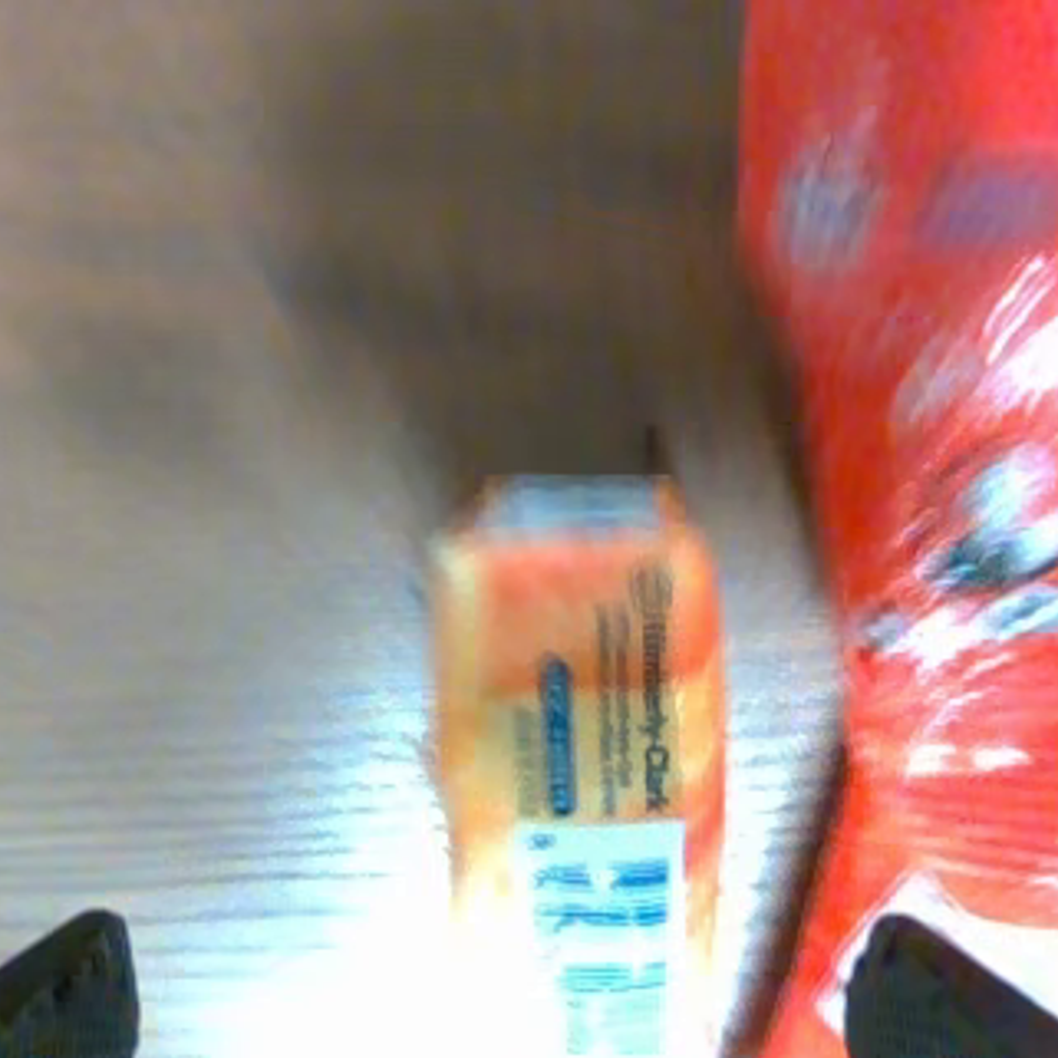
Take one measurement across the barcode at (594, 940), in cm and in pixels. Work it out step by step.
Physical size: about 1.3 cm
Opposite edges: (538, 942), (679, 938)
Apparent size = sqrt((679 - 538)^2 + (942 - 938)^2) = 141 px
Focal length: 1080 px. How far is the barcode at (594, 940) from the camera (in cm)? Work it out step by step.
Depth = focal length * physical size / apparent size = 1080 * 1.3 / 141 = 10.0 cm
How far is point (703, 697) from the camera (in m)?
0.094
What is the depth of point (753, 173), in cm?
10.3
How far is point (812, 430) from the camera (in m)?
0.114
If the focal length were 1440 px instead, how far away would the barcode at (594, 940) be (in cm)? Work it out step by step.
Depth = focal length * physical size / apparent size = 1440 * 1.3 / 141 = 13.3 cm
